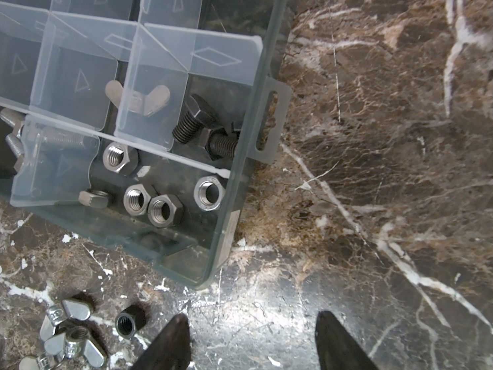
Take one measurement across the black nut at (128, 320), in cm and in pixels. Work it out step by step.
Actual size: about 2.0 cm
Edge pixels: (121, 312), (138, 330)
Size in the image = sqrt((138 - 121)^2 + (330 - 312)^2) = 25 px
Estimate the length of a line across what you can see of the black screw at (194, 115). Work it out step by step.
Actual size: about 3.6 cm
Edge pixels: (174, 137), (207, 103)
Size in the image = sqrt((207 - 174)^2 + (137 - 103)^2) = 47 px
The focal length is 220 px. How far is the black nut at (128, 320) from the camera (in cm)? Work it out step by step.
Distance from the camera = focal length * actual size / size in the image = 220 * 2.0 / 25 = 17.6 cm
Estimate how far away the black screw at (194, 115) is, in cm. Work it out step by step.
Distance from the camera = focal length * actual size / size in the image = 220 * 3.6 / 47 = 16.9 cm
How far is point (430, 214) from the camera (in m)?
0.143
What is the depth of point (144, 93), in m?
0.141
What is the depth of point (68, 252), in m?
0.216
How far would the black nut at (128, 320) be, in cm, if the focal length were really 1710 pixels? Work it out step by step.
Distance from the camera = focal length * actual size / size in the image = 1710 * 2.0 / 25 = 136.8 cm
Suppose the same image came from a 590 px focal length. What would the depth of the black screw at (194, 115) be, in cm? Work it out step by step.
Distance from the camera = focal length * actual size / size in the image = 590 * 3.6 / 47 = 45.2 cm
